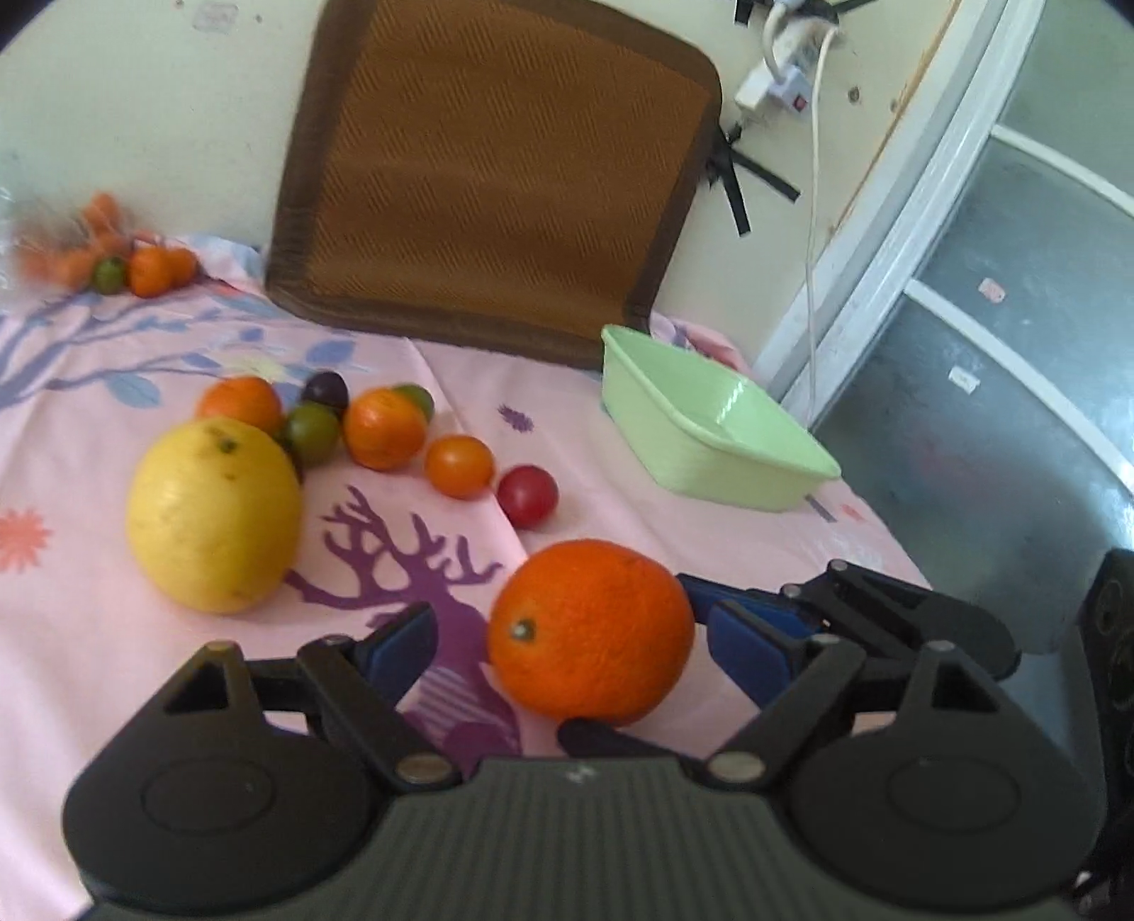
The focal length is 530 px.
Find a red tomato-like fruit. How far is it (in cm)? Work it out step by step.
Pixel: (525, 494)
Opposite edges: (511, 470), (544, 519)
Size in pixels = √((544 - 511)² + (519 - 470)²) = 59 px
True size ≈ 2.8 cm
Depth = focal length · true size / size in pixels = 530 · 2.8 / 59 = 25.2 cm
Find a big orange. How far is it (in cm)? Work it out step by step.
Pixel: (383, 424)
Opposite edges: (366, 467), (401, 393)
Size in pixels = √((401 - 366)² + (467 - 393)²) = 82 px
True size ≈ 3.7 cm
Depth = focal length · true size / size in pixels = 530 · 3.7 / 82 = 23.9 cm
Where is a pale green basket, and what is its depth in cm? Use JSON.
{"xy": [706, 433], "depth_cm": 30.4}
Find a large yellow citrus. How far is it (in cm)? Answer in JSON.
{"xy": [214, 516], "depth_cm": 12.4}
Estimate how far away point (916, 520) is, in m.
0.56
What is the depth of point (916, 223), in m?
0.53
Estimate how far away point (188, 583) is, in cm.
12.4
